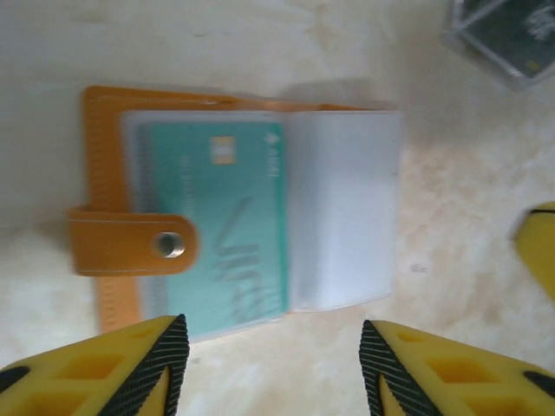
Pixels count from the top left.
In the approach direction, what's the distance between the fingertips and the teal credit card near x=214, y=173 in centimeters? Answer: Estimated 6.1 cm.
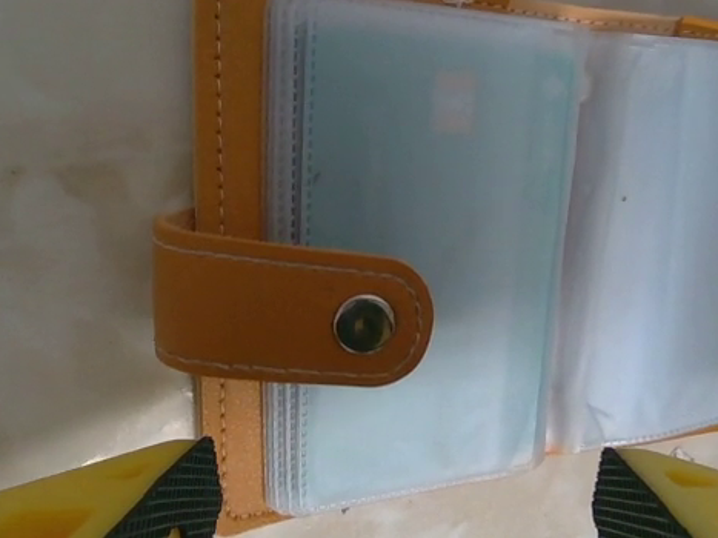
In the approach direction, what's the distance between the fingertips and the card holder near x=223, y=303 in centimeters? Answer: Estimated 0.7 cm.
